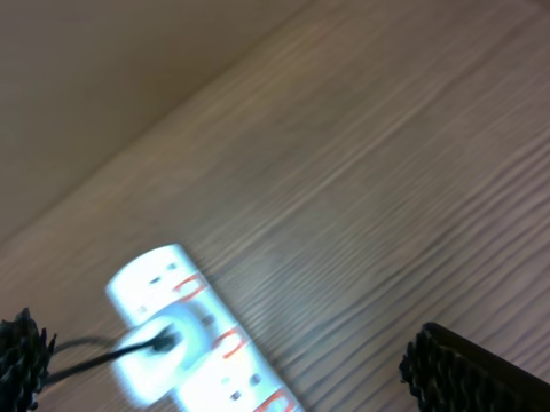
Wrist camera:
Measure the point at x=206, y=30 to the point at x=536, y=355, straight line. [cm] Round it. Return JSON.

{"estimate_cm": 37}

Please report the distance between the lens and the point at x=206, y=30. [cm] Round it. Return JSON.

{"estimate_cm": 34}

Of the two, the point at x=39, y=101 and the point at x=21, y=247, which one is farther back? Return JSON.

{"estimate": "point at x=21, y=247"}

